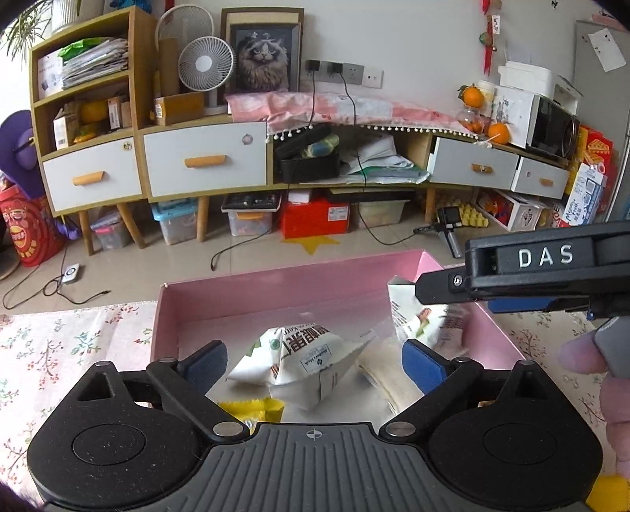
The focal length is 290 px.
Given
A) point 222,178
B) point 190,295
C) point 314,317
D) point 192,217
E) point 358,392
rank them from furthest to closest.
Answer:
point 192,217, point 222,178, point 314,317, point 190,295, point 358,392

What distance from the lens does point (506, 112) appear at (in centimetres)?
96.3

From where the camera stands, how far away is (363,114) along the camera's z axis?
2.643ft

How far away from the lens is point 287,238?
3.256 feet

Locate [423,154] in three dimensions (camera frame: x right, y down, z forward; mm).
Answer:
(379, -418, 930)

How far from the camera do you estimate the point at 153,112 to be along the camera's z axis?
0.69m

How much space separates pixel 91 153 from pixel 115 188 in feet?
0.47

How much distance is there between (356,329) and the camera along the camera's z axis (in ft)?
0.83

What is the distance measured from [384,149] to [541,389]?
0.98m

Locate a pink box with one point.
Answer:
(252, 291)

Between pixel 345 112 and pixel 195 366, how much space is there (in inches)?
34.41

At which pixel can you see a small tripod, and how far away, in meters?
(449,224), 0.925 meters

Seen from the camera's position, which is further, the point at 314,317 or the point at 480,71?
the point at 480,71

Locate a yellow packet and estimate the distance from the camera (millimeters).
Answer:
[252,410], 160 millimeters

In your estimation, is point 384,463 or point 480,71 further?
point 480,71

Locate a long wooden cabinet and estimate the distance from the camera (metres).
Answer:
(205,157), 0.755 metres

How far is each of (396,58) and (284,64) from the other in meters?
0.46

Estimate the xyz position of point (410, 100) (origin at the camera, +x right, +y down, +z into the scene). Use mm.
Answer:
(400, -724, 1041)

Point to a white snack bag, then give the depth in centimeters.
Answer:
(303,360), 17.1 centimeters

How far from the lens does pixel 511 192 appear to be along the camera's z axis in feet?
3.78

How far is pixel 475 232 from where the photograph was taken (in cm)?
114.4

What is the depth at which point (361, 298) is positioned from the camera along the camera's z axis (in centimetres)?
28.4
